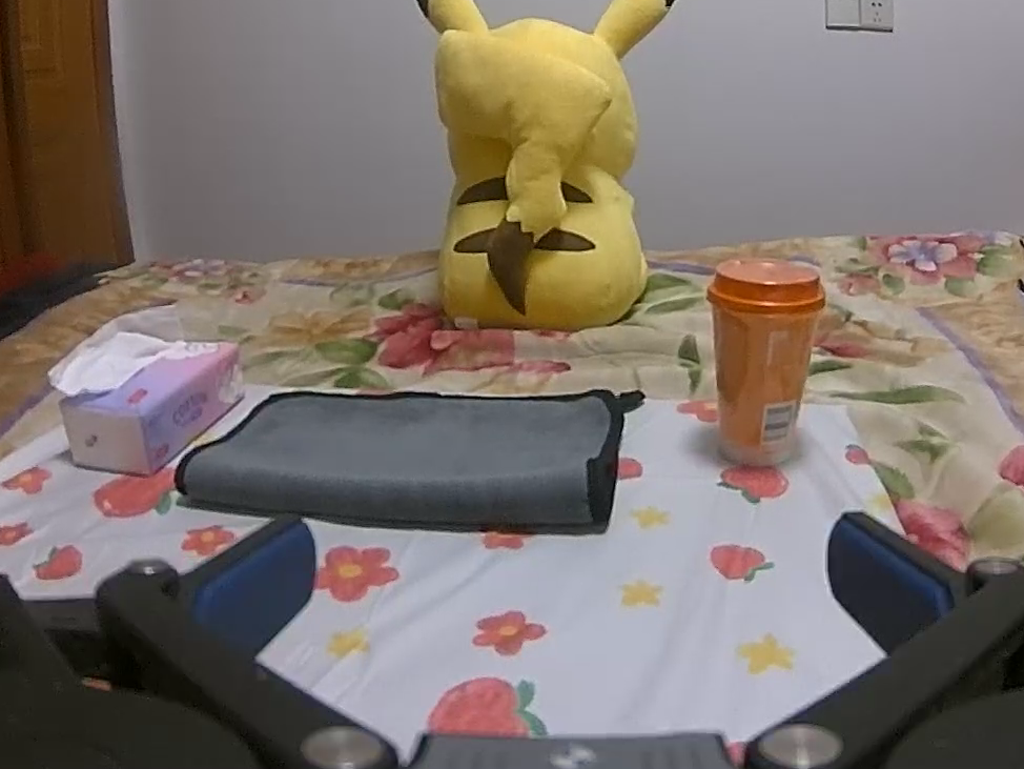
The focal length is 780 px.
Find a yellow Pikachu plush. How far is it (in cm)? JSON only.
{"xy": [533, 101], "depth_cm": 78.0}
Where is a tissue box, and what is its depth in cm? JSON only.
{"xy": [130, 428], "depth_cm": 51.0}
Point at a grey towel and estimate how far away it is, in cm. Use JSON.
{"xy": [434, 462], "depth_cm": 52.8}
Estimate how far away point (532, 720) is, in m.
0.32
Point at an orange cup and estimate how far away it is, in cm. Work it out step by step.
Location: (768, 305)
Edges: (716, 361), (809, 361)
Apparent size = 809 - 716 = 93 px
Real size ≈ 6.4 cm
Distance from the camera = focal length · real size / apparent size = 780 · 6.4 / 93 = 53.7 cm
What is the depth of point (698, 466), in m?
0.54
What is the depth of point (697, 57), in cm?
172.6
